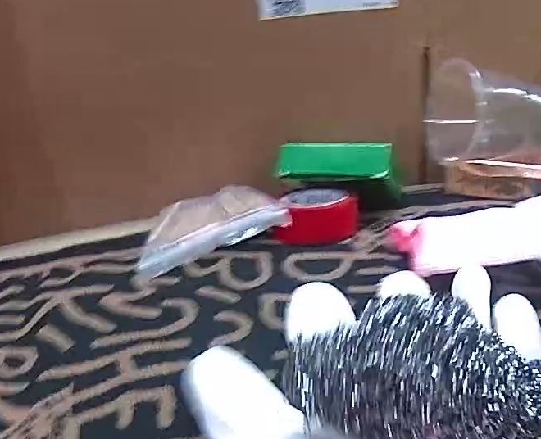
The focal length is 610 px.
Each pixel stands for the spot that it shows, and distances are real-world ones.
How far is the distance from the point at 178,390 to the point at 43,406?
55mm

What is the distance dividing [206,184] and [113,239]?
0.070 metres

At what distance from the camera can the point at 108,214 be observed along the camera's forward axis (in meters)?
0.391

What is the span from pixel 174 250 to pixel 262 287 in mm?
54

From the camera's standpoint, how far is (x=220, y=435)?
18.6 cm

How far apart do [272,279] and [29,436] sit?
5.27 inches

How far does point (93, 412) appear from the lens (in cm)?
21.1

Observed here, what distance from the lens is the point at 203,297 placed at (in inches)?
10.97

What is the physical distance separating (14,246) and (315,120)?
0.688ft

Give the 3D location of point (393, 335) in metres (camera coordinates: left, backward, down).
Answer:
(-0.034, -0.165, 0.032)

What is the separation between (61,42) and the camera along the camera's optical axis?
346 millimetres

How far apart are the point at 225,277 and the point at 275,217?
40 mm

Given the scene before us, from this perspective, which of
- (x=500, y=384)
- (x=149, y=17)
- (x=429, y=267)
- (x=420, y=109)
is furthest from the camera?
(x=420, y=109)

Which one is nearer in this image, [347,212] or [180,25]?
[347,212]

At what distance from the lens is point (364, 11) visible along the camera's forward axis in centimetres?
35.7

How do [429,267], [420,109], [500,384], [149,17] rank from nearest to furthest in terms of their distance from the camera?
[500,384] < [429,267] < [149,17] < [420,109]

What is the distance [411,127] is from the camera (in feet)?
1.275

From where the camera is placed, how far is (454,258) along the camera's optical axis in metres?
0.260

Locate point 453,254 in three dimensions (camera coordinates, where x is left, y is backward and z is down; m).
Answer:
(-0.080, -0.260, 0.014)

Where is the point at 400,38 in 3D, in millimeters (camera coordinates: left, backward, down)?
(-75, -365, -115)

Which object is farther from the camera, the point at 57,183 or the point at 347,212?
the point at 57,183

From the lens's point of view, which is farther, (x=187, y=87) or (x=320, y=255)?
(x=187, y=87)

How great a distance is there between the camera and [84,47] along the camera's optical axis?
0.349 m
